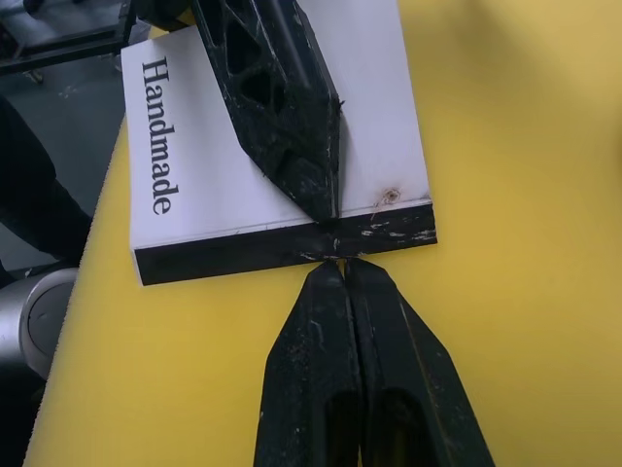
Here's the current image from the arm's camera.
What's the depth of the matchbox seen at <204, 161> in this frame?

0.115 m

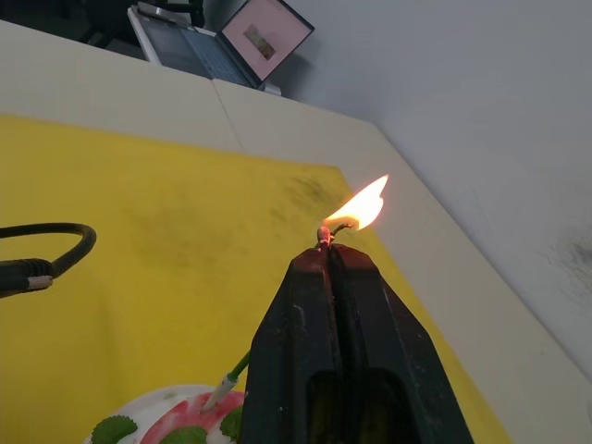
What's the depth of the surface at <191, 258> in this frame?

0.298 m

